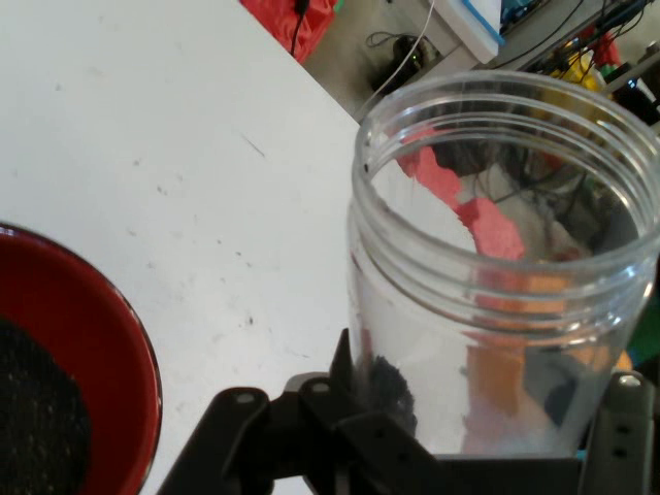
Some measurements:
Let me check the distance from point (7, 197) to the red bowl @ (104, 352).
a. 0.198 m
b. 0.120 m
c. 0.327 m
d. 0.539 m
b.
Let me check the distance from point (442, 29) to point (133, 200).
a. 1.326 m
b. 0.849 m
b.
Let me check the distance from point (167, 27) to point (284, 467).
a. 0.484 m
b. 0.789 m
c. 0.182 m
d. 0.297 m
a.
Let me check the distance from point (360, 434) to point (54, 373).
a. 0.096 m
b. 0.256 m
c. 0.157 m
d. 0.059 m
b.
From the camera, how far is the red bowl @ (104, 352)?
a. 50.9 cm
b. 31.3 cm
b.
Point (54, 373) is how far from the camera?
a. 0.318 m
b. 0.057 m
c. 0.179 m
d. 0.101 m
a.
